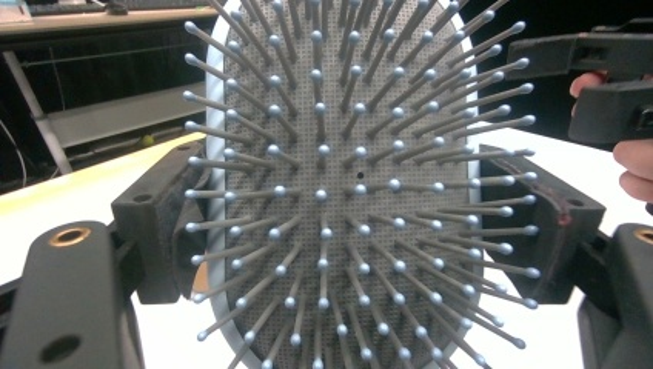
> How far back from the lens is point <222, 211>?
3.4 in.
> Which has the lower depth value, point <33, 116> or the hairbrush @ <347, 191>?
The hairbrush @ <347, 191>.
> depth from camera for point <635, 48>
7.5 in.
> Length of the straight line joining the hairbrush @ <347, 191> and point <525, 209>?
1.7 in.
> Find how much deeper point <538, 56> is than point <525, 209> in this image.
5.5 in.
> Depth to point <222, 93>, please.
3.4 in.
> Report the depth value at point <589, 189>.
14.0 in.
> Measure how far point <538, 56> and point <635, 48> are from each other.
1.9 in.
